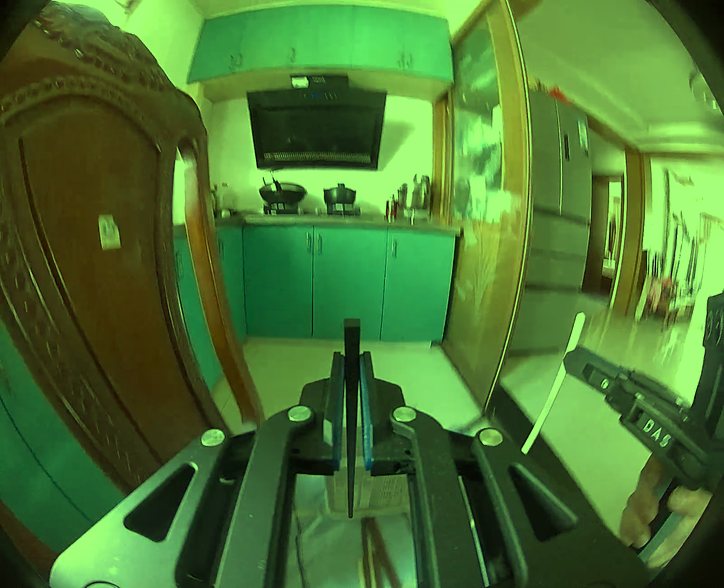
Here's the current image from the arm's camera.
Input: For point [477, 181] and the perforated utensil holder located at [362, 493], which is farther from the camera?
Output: point [477, 181]
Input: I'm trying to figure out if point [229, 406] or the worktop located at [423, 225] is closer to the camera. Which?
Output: point [229, 406]
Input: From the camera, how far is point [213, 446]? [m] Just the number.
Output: 0.07
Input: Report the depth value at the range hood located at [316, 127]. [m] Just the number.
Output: 1.61
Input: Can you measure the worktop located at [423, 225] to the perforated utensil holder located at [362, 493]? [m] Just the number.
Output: 1.48
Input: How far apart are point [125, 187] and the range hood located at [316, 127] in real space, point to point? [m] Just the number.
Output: 1.76
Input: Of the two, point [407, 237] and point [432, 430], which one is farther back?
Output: point [407, 237]
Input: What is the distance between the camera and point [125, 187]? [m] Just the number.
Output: 0.16
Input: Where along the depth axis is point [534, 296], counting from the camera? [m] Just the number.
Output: 1.51
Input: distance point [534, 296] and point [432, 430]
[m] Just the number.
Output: 1.85
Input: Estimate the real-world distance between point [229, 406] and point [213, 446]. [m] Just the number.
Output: 1.23
